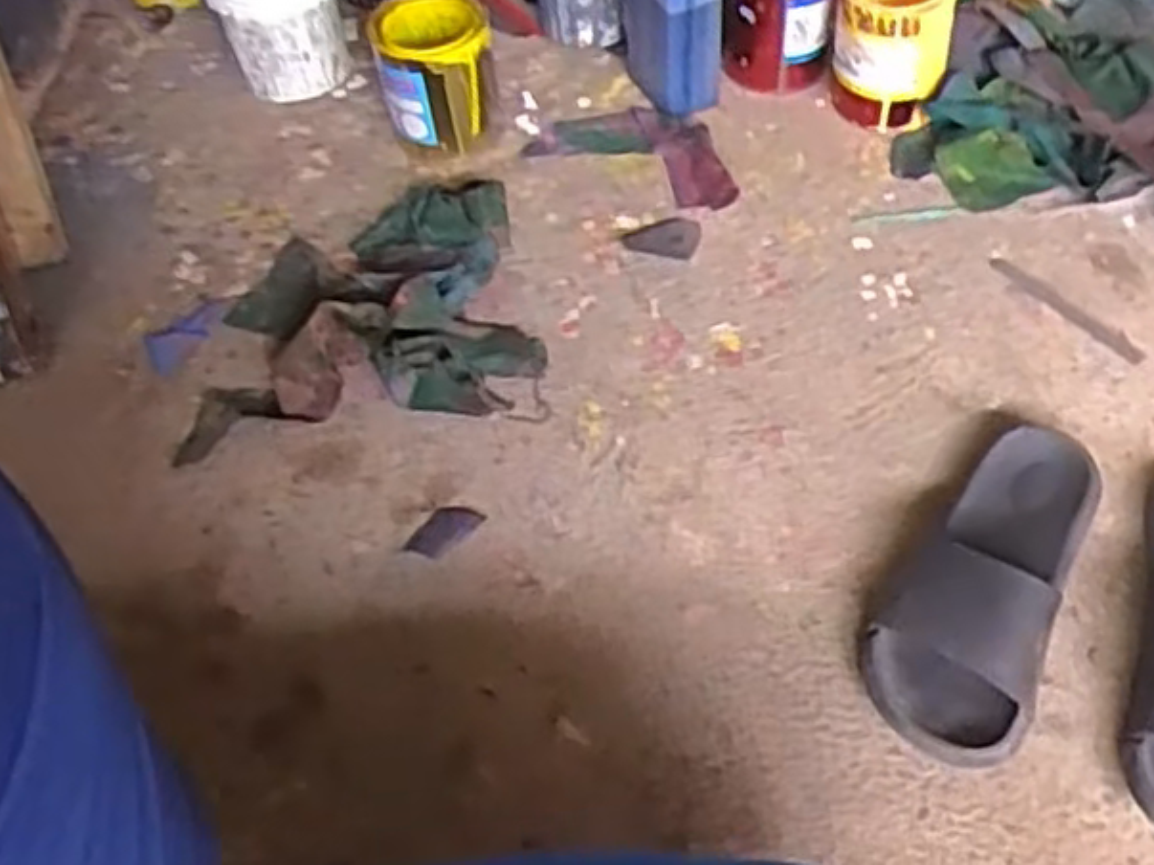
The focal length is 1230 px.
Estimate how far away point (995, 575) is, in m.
0.83
